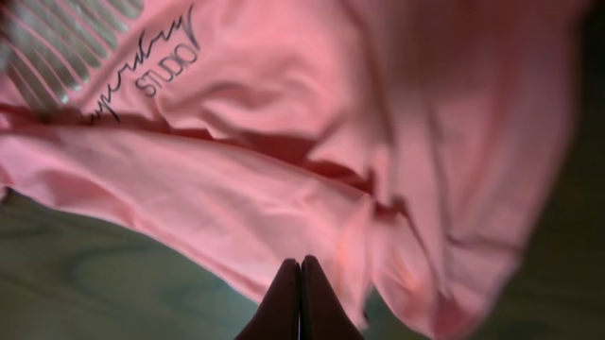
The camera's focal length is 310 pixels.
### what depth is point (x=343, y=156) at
17.2 centimetres

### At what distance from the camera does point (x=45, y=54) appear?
18.8 centimetres

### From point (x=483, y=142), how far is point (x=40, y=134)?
25.6 centimetres

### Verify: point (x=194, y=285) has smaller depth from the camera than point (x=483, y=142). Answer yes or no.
no

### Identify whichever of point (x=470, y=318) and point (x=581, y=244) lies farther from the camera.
point (x=470, y=318)

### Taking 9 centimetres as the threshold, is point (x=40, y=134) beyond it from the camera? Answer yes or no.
yes

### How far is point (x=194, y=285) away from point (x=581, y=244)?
24.5 centimetres

